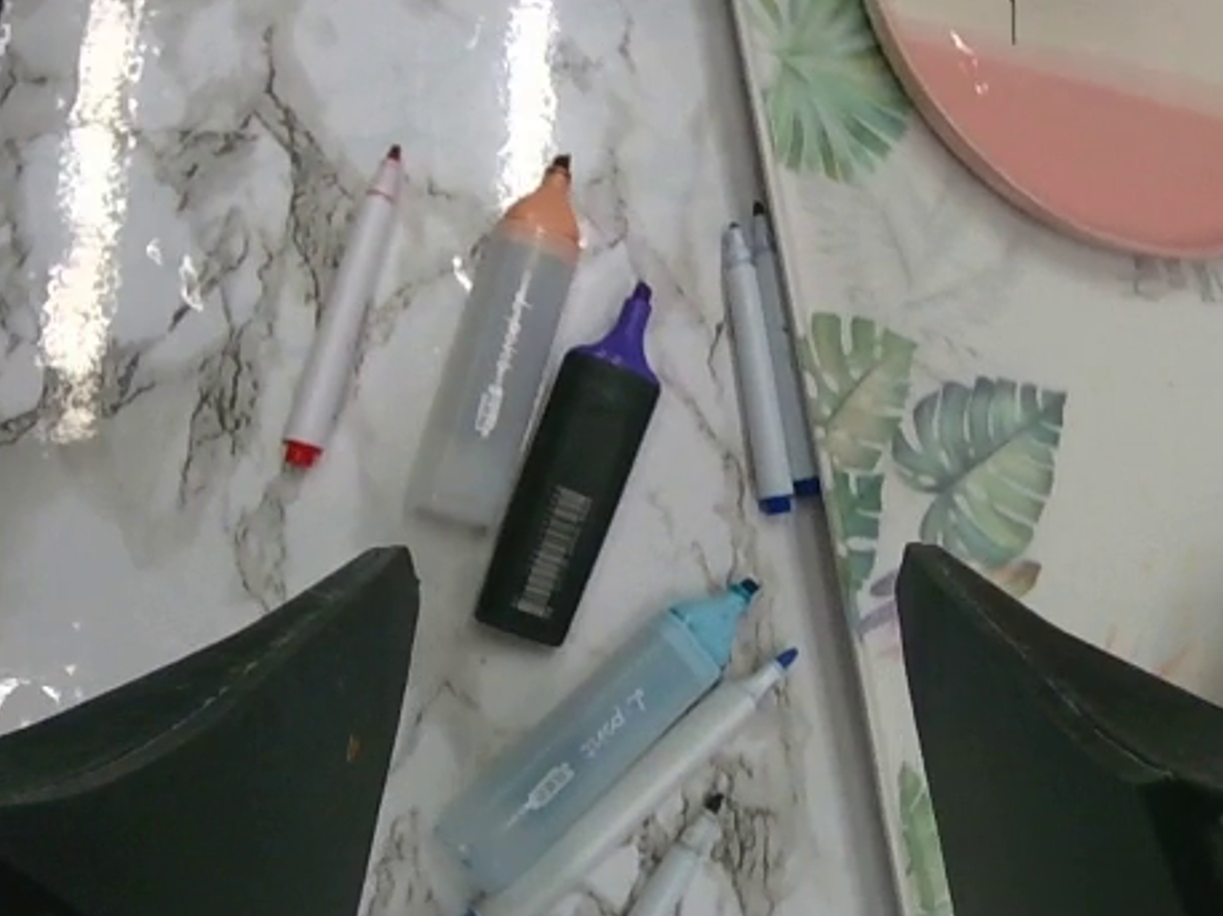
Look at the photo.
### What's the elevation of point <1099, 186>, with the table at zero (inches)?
0.7 inches.

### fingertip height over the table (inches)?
5.2 inches.

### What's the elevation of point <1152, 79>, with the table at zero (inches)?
0.7 inches.

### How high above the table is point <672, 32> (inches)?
0.0 inches.

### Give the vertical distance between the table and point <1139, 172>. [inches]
0.7 inches.

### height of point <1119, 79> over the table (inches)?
0.7 inches.

